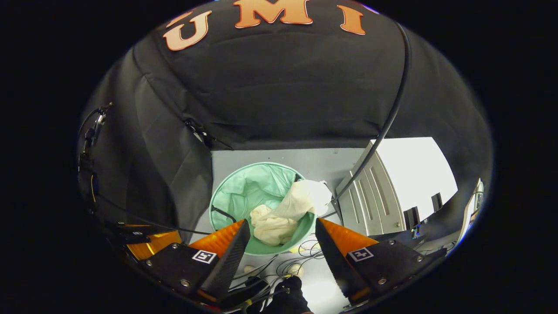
Is the surface at (x=208, y=223) in excess of 1.8 meters from the lens? Yes or no?
=> No.
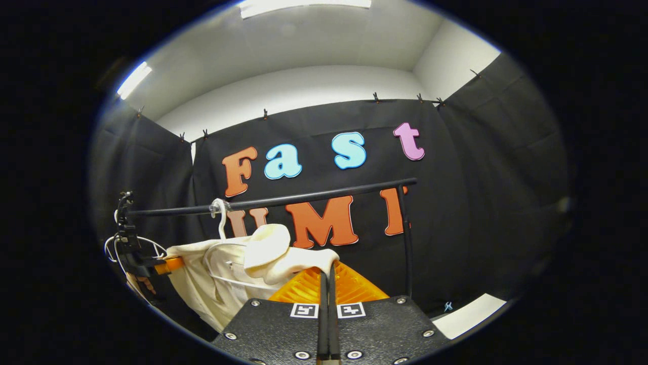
Is the surface at (x=398, y=150) in excess of 2 meters from the lens? Yes or no?
=> No.
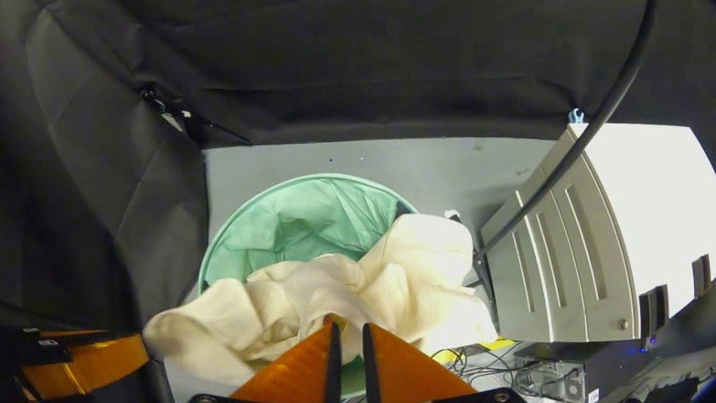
Is the surface at (x=199, y=117) in excess of 0.5 meters from the lens? Yes or no?
=> Yes.
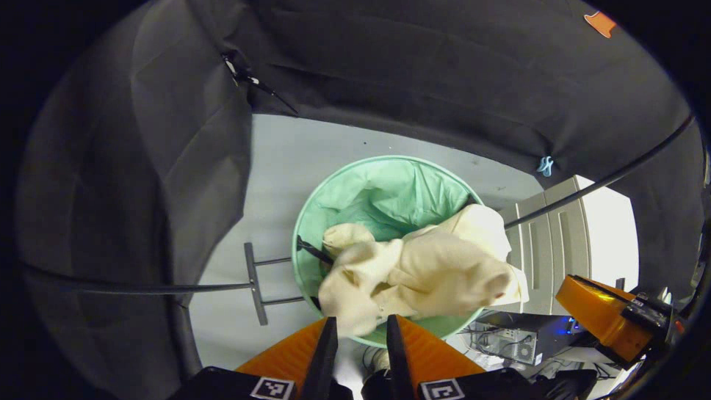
Is the surface at (x=468, y=159) in excess of 0.6 meters from the lens? Yes or no?
=> Yes.
